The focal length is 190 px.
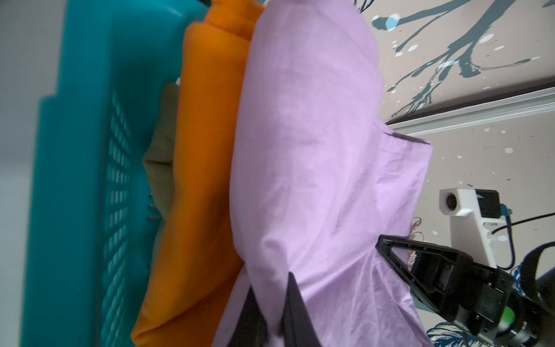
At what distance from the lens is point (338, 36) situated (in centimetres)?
7.8

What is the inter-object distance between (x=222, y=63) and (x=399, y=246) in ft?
0.83

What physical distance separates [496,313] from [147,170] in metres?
0.31

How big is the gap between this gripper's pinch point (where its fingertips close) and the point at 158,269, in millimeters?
70

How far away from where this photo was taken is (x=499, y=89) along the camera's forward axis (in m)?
0.48

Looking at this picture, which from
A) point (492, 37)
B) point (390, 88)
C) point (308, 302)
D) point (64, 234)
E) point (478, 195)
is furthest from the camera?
point (390, 88)

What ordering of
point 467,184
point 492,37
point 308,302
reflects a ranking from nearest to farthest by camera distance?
point 308,302 < point 492,37 < point 467,184

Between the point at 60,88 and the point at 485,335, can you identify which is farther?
the point at 485,335

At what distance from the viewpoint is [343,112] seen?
84mm

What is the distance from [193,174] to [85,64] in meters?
0.06

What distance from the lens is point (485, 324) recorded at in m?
0.17

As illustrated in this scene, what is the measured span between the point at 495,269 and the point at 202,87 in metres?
0.29

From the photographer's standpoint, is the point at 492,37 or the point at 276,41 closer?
the point at 276,41

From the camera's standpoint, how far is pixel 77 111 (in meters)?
0.07

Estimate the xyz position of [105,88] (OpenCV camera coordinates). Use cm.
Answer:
(-6.8, -3.1, 7.8)

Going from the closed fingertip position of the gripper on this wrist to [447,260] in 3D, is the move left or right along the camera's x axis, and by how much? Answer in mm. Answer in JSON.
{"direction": "right", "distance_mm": 178}

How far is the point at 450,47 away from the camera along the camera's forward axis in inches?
13.48

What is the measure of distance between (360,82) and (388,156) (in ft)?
0.51

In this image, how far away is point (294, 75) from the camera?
0.07 meters

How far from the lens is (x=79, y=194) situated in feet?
0.23

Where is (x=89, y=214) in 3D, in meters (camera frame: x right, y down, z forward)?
(-0.069, 0.015, 0.072)

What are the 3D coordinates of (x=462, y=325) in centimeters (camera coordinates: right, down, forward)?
(17.6, 13.7, 18.2)

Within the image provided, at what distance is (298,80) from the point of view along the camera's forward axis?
0.07 metres

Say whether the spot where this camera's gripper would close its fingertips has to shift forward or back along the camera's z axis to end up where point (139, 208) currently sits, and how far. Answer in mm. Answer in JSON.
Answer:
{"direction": "forward", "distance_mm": 70}

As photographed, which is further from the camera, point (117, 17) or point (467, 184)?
point (467, 184)

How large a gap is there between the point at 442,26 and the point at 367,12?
0.14 meters

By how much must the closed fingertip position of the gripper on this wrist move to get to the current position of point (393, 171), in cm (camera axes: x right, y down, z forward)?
(13.8, -5.0, 13.0)
